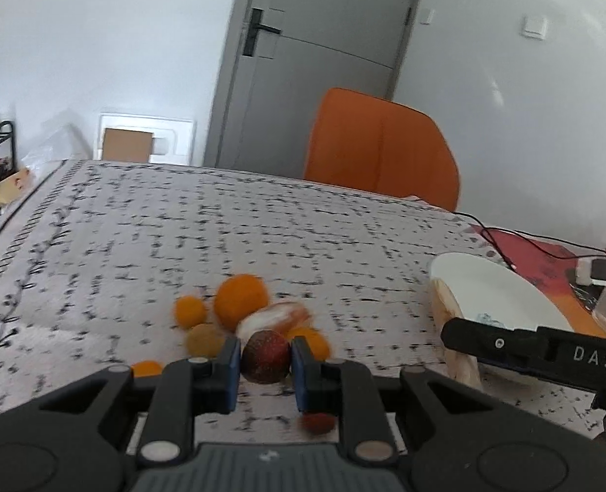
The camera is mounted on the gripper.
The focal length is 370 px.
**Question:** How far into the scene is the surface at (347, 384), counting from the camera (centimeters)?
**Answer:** 9.0

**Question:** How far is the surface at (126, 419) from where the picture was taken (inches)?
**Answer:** 3.0

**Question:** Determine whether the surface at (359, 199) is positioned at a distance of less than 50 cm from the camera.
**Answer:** No

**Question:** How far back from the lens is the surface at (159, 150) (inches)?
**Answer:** 62.7

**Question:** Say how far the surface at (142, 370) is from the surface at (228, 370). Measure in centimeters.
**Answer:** 11.2

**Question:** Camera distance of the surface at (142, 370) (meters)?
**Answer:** 0.186

